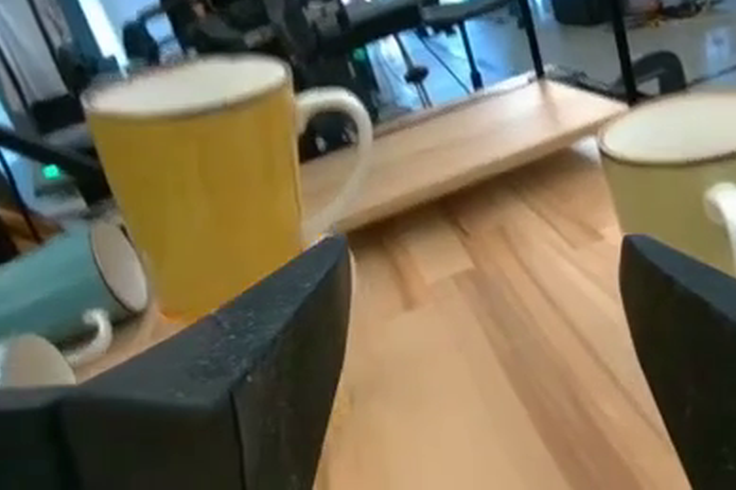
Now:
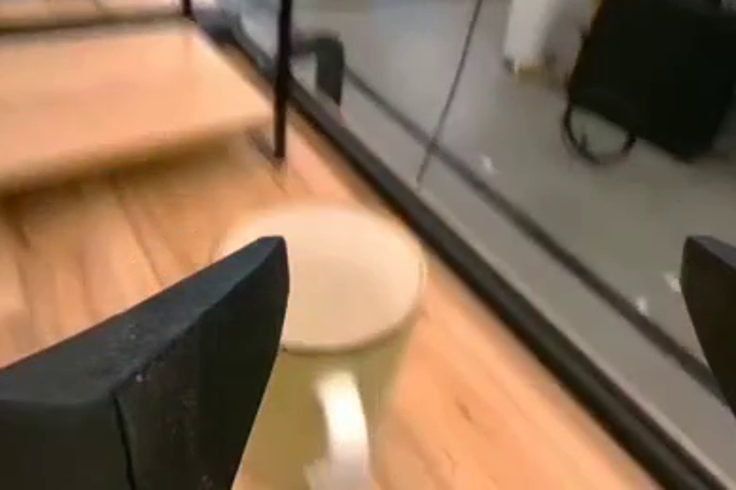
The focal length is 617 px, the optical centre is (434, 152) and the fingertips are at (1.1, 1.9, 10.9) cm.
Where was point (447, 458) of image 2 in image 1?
out of view
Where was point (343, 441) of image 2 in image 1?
out of view
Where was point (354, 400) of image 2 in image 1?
out of view
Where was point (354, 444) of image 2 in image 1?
out of view
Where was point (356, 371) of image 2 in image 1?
out of view
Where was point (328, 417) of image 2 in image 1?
[721, 207]
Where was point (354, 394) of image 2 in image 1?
out of view
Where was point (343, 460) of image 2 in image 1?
out of view
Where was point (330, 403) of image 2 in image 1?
[720, 199]
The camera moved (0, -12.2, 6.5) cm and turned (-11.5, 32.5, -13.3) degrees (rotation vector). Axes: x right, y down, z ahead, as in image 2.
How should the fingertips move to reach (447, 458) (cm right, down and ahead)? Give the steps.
Same point in image 1: out of view, so can't triangulate
Depth by eye ≈ 33.0 cm
Right of the camera = (x - centre x) * depth / focal length = (447 - 434) * 33.0 / 617 = 0.7 cm
Down from the camera = (y - centre y) * depth / focal length = (458 - 152) * 33.0 / 617 = 16.4 cm
From the fingertips = (right, down, depth) - fingertips = (0.7, 16.4, 33.0) - (1.1, 1.9, 10.9) = (-0.4, 14.5, 22.1) cm
Would the fingertips close on that exact spot? no
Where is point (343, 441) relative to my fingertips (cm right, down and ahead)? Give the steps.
Same point in image 1: out of view, so can't triangulate
Depth by eye ≈ 22.5 cm
Right of the camera = (x - centre x) * depth / focal length = (343 - 434) * 22.5 / 617 = -3.3 cm
Down from the camera = (y - centre y) * depth / focal length = (441 - 152) * 22.5 / 617 = 10.5 cm
From the fingertips = (right, down, depth) - fingertips = (-3.3, 10.5, 22.5) - (1.1, 1.9, 10.9) = (-4.4, 8.6, 11.6) cm
Would the fingertips close on that exact spot? no
